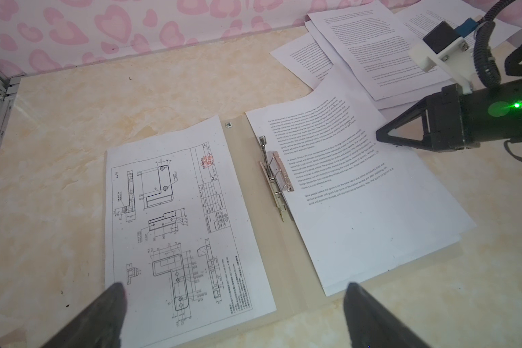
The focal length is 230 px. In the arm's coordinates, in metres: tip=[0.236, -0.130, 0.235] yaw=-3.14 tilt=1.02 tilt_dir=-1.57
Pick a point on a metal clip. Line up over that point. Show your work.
Metal clip: pixel (274, 174)
Going straight down, the gripper lands at: (233, 310)
Gap right in the image ≈ 0.068 m
Gap up in the image ≈ 0.175 m
Image right, in the arm's axes = (cos(yaw), sin(yaw)) = (cos(-3.14), sin(-3.14)) = (-1.000, -0.002)
Image up, in the arm's axes = (-sin(yaw), cos(yaw)) = (0.002, -1.000)
Move = gap right × image right + gap up × image up = 0.068 × (-1.000, -0.002) + 0.175 × (0.002, -1.000) = (-0.068, -0.175) m
New position = tip + move = (0.236, -0.130) + (-0.068, -0.175) = (0.168, -0.305) m
Length of the move = √((-0.068)² + (-0.175)²) = 0.188 m
Lined up already (within 0.02 m)? 0.188 ≥ 0.02, so no
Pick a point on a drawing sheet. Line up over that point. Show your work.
Drawing sheet: pixel (176, 220)
Going straight down, the gripper lands at: (233, 310)
Gap right in the image ≈ -0.084 m
Gap up in the image ≈ 0.110 m
Image right, in the arm's axes = (cos(yaw), sin(yaw)) = (cos(-3.14), sin(-3.14)) = (-1.000, -0.002)
Image up, in the arm's axes = (-sin(yaw), cos(yaw)) = (0.002, -1.000)
Move = gap right × image right + gap up × image up = -0.084 × (-1.000, -0.002) + 0.110 × (0.002, -1.000) = (0.084, -0.110) m
New position = tip + move = (0.236, -0.130) + (0.084, -0.110) = (0.320, -0.240) m
Length of the move = √(0.084² + (-0.110)²) = 0.138 m
Lined up already (within 0.02 m)? 0.138 ≥ 0.02, so no
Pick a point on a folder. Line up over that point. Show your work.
Folder: pixel (282, 254)
Going straight down, the gripper lands at: (233, 310)
Gap right in the image ≈ 0.068 m
Gap up in the image ≈ 0.062 m
Image right, in the arm's axes = (cos(yaw), sin(yaw)) = (cos(-3.14), sin(-3.14)) = (-1.000, -0.002)
Image up, in the arm's axes = (-sin(yaw), cos(yaw)) = (0.002, -1.000)
Move = gap right × image right + gap up × image up = 0.068 × (-1.000, -0.002) + 0.062 × (0.002, -1.000) = (-0.068, -0.062) m
New position = tip + move = (0.236, -0.130) + (-0.068, -0.062) = (0.168, -0.192) m
Length of the move = √((-0.068)² + (-0.062)²) = 0.092 m
Lined up already (within 0.02 m)? 0.092 ≥ 0.02, so no
